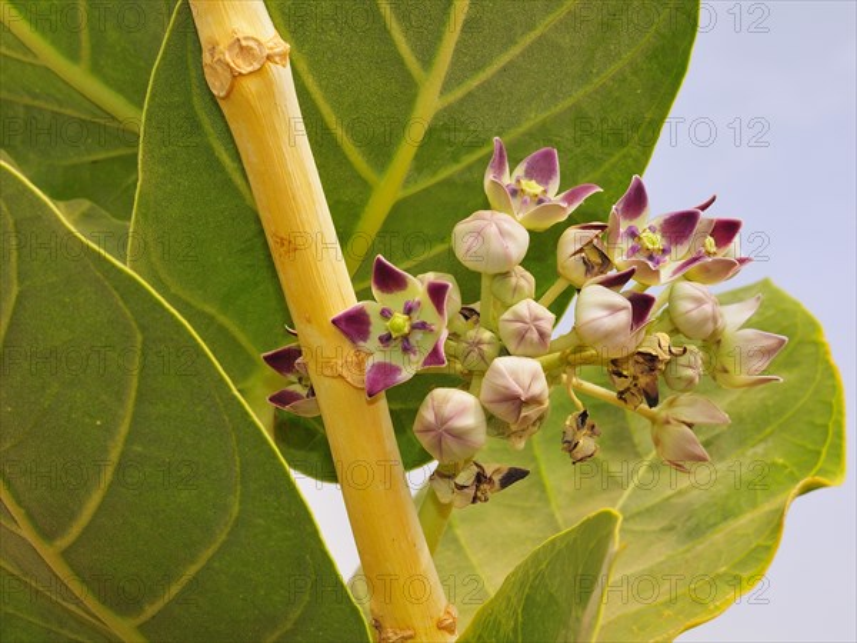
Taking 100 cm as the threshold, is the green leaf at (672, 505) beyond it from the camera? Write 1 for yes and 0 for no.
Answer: 0
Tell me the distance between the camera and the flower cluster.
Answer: The estimated depth of the flower cluster from the camera is 34.6 cm.
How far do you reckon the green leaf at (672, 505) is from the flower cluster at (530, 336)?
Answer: The straight-line distance between the green leaf at (672, 505) and the flower cluster at (530, 336) is 11.9 cm.
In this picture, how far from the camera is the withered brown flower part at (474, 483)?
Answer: The withered brown flower part at (474, 483) is at a depth of 35.6 cm.
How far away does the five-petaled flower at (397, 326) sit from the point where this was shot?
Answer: The distance between the lens and the five-petaled flower at (397, 326) is 34.1 cm.
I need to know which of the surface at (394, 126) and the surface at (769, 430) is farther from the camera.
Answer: Of the surface at (394, 126) and the surface at (769, 430), the more distant from the viewpoint is the surface at (769, 430).
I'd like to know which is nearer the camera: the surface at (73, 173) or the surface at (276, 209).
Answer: Comparing the surface at (73, 173) and the surface at (276, 209), the smaller distance from the camera belongs to the surface at (276, 209).
